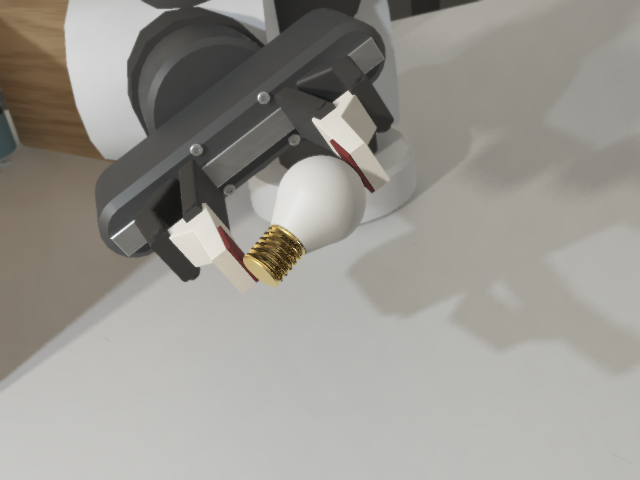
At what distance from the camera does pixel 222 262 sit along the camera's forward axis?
22.9 centimetres

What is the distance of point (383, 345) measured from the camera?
16.50 inches

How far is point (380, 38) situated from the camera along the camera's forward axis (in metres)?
0.306

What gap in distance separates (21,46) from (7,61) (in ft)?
0.118

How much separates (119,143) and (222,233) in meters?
0.216

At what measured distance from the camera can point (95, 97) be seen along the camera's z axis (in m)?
0.405

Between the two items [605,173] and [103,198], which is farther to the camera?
[605,173]

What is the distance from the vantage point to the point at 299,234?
8.70 inches

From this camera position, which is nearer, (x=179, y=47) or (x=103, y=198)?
(x=103, y=198)

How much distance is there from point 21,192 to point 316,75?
19.00 inches

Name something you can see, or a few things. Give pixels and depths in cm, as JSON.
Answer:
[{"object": "bulb", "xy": [308, 216], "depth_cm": 22.0}]

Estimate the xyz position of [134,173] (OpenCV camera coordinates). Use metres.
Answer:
(-0.077, -0.028, 0.308)

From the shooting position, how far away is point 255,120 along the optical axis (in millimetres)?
301

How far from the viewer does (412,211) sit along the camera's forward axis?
21.62 inches

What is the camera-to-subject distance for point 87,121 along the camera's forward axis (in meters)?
0.413

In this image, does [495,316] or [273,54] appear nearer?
[273,54]

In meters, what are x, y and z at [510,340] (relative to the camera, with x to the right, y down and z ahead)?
(0.104, 0.055, 0.407)

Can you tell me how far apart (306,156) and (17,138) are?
0.430 m
